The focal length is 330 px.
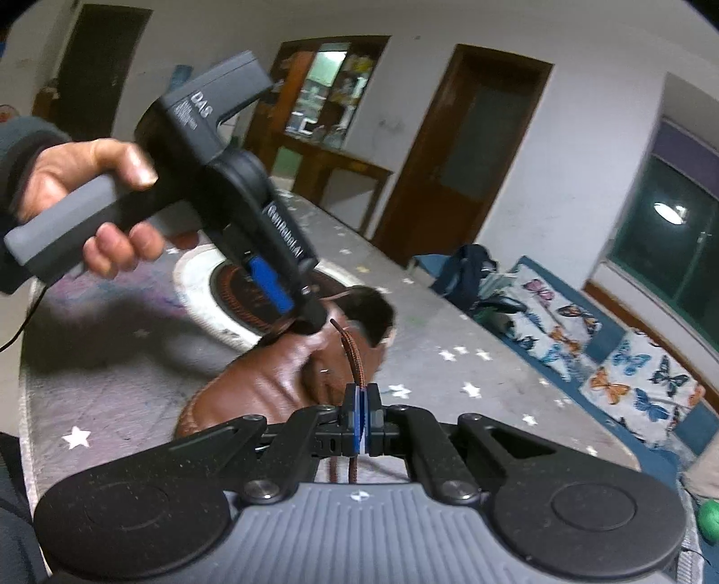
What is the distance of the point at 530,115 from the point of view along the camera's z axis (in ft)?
5.602

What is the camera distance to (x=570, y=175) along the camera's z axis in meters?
1.617

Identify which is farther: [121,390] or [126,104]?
[126,104]

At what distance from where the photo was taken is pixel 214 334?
32.0 centimetres

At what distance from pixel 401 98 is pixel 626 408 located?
2.761 metres

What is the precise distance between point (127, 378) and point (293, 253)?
0.596 feet

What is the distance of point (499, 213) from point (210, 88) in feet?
7.094

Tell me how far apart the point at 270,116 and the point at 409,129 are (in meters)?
2.592

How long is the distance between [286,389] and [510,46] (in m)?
2.701

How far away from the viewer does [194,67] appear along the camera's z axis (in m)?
3.109

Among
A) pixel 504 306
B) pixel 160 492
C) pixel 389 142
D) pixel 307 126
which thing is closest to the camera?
pixel 160 492

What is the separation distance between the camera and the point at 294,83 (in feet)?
12.100

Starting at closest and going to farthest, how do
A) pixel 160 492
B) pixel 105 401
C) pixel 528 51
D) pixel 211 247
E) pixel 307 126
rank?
pixel 160 492 < pixel 105 401 < pixel 211 247 < pixel 528 51 < pixel 307 126

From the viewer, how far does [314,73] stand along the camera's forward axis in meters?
3.826

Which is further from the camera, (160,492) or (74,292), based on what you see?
(74,292)

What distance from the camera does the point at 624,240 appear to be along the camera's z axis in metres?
1.858

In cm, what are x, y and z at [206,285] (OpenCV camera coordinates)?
(-19.5, -3.3, 39.3)

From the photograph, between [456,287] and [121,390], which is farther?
[456,287]

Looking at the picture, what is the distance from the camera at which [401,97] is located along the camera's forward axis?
2.403 m

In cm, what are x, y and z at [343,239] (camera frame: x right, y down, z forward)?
(-3.6, -16.7, 76.0)

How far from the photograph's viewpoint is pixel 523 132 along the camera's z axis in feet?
5.808

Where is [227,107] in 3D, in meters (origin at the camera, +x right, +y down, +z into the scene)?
(-0.075, -0.116, 0.153)

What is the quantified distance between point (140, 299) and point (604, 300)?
2.250 metres
